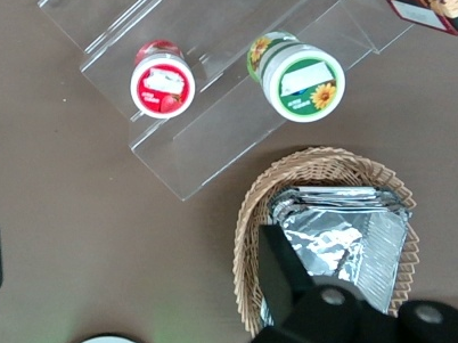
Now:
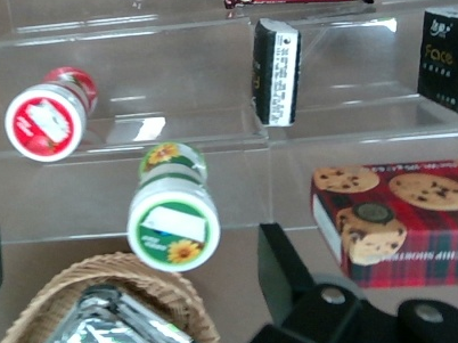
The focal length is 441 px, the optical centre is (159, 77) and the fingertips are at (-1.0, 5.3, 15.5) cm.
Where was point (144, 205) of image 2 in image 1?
[273, 83]
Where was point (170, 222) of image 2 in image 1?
[300, 80]
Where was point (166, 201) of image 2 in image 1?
[286, 69]
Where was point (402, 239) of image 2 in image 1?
out of view
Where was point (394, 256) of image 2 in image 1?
out of view
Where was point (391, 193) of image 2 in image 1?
out of view
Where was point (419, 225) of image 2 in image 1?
out of view
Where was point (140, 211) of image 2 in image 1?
[274, 88]
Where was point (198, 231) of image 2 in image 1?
[324, 73]
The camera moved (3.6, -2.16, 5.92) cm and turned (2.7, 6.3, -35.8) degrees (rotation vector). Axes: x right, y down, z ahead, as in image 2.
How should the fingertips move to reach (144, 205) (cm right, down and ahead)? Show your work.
In image 1: (273, 83)
Lens distortion: small
Corrected for the turn = (273, 83) rotated by (-2.7, -6.3, 35.8) degrees = (195, 152)
Shift in y = 152 - 205 = -53 px
Pixels from centre = 152 - 77 = 75 px
Depth = (focal length * move down - pixels from centre * move ahead) / shift = (441 * (-2.16) - 75 * 5.92) / (-53) = (-952.56 - 444) / (-53) = -1396.56 / (-53) = 26.4 cm
Right of the camera = (x - centre x) * depth / focal length = (144 - 159) * 26.4 / 441 = -0.9 cm
Down from the camera = (y - centre y) * depth / focal length = (205 - 77) * 26.4 / 441 = 7.7 cm
From the fingertips = (right, down, depth) - fingertips = (-0.9, 7.7, 26.4) - (-1.0, 5.3, 15.5) = (0.1, 2.4, 10.9) cm
Between the fingers? no
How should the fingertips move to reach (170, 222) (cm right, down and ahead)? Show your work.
In image 1: (300, 80)
Lens distortion: small
Corrected for the turn = (300, 80) rotated by (-2.7, -6.3, 35.8) degrees = (218, 165)
Shift in y = 165 - 222 = -57 px
Pixels from centre = 165 - 77 = 88 px
Depth = (focal length * move down - pixels from centre * move ahead) / shift = (441 * (-2.16) - 88 * 5.92) / (-57) = (-952.56 - 520.96) / (-57) = -1473.52 / (-57) = 25.9 cm
Right of the camera = (x - centre x) * depth / focal length = (170 - 159) * 25.9 / 441 = 0.6 cm
Down from the camera = (y - centre y) * depth / focal length = (222 - 77) * 25.9 / 441 = 8.5 cm
From the fingertips = (right, down, depth) - fingertips = (0.6, 8.5, 25.9) - (-1.0, 5.3, 15.5) = (1.6, 3.2, 10.4) cm
Between the fingers? no
